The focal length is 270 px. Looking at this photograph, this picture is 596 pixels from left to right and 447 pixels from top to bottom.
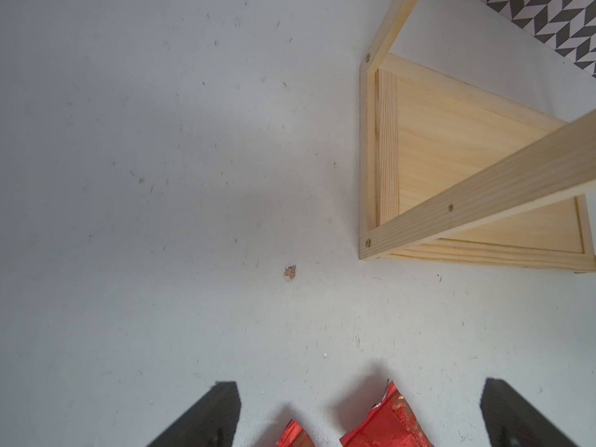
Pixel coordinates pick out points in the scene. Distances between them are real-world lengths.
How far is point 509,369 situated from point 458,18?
396mm

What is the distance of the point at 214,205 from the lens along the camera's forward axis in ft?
0.707

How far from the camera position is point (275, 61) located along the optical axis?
0.823ft

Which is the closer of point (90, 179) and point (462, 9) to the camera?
point (90, 179)

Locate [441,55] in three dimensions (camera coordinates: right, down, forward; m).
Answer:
(0.173, -0.188, 0.304)

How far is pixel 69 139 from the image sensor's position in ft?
0.680

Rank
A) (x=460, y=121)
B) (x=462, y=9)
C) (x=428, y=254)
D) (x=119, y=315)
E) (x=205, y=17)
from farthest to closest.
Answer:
(x=462, y=9)
(x=460, y=121)
(x=205, y=17)
(x=428, y=254)
(x=119, y=315)

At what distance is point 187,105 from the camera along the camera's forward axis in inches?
8.94

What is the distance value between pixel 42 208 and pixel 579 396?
1.681 feet

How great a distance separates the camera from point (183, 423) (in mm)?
76

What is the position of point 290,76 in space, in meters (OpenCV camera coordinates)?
(-0.003, -0.122, 0.251)

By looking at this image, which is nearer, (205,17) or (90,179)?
(90,179)

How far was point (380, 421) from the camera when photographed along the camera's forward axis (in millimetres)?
191

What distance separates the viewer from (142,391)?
18.4 cm

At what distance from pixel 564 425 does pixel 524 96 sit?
1.259 feet

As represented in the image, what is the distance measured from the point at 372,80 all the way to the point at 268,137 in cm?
11.4

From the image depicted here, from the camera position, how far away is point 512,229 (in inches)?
9.84

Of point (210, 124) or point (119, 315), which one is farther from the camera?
point (210, 124)

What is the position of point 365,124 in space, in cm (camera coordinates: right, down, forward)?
(6.5, -8.5, 24.4)

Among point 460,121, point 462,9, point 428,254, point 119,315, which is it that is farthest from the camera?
point 462,9

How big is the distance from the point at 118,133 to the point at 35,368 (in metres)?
0.140

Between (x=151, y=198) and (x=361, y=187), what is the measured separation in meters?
0.160

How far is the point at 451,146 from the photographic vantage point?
0.851 feet
